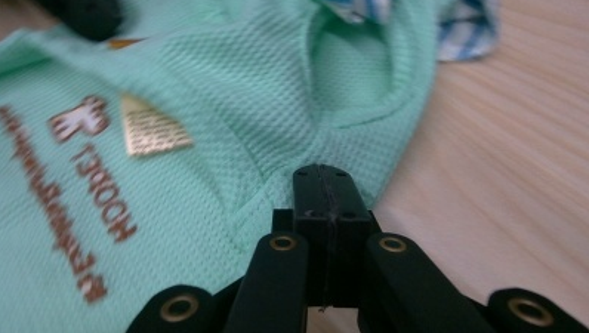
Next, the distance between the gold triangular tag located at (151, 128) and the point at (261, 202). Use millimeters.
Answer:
49
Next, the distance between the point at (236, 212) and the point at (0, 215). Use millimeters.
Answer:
101
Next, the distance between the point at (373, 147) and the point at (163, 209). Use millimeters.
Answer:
67
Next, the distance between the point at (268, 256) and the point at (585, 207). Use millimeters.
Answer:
115
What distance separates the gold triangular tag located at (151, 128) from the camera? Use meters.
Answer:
0.110
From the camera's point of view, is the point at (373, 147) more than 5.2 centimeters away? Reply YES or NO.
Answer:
YES.
